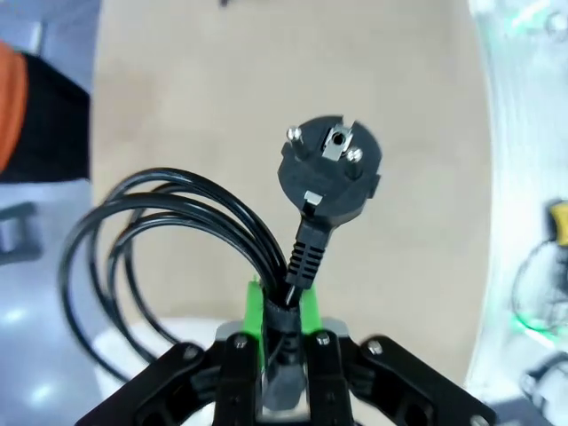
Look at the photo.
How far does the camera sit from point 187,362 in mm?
94
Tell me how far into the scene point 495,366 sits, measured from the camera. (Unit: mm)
554
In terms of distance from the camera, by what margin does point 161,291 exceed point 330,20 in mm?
71
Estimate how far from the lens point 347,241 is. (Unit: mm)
418
